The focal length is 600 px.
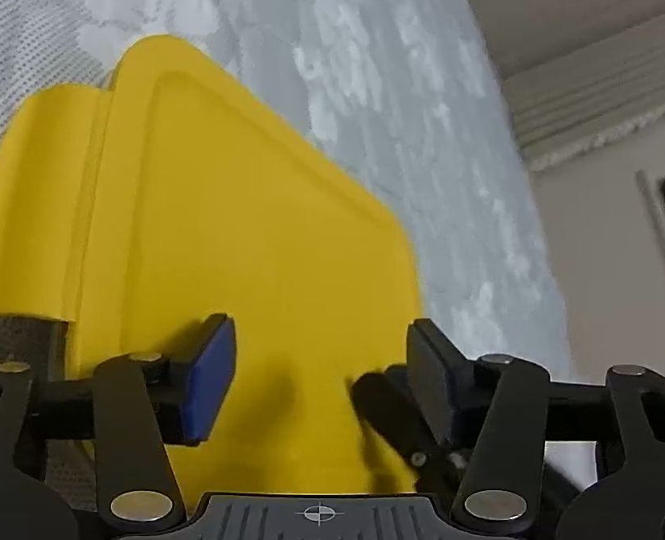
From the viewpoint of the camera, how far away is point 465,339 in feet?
1.65

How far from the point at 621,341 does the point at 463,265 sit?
54.20 inches

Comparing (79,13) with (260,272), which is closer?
(260,272)

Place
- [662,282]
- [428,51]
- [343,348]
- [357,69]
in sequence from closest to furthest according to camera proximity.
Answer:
[343,348] < [357,69] < [428,51] < [662,282]

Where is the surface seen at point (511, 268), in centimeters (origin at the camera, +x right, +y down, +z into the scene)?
(21.4, 0.2, 70.5)

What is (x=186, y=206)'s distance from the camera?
165 mm

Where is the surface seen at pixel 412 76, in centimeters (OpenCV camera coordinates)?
(8.5, -20.1, 60.5)

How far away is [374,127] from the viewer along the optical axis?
1.549ft

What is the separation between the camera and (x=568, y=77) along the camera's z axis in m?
1.76

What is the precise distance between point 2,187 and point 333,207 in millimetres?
140

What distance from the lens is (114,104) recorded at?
0.14 metres

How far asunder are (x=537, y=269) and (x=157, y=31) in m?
0.68

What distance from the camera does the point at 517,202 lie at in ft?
2.79

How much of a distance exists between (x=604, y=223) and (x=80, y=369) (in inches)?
73.51

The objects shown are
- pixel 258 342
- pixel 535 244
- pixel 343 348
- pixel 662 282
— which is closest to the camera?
pixel 258 342

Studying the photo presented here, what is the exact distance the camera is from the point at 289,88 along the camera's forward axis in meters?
0.37

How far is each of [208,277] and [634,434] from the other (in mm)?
121

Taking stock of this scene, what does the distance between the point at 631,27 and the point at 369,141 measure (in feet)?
5.53

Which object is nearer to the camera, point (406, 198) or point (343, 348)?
point (343, 348)

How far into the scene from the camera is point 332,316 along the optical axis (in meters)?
0.22

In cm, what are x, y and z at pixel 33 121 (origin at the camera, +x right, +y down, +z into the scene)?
(-7.3, -3.4, 13.0)

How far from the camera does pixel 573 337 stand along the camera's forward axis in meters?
1.76

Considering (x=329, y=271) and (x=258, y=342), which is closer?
(x=258, y=342)
